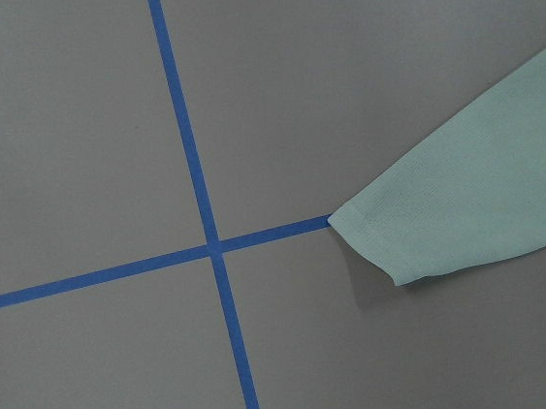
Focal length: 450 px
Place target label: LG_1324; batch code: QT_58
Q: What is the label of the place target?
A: The place target label is LG_1324.
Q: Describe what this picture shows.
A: A piece of pale green fabric lies at the right on a grey surface marked with crossing blue lines.
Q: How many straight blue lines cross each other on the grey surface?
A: Two blue lines cross each other.
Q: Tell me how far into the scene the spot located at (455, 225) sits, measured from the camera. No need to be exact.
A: roughly 0.38 metres
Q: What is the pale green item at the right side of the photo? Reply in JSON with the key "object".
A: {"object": "piece of fabric"}
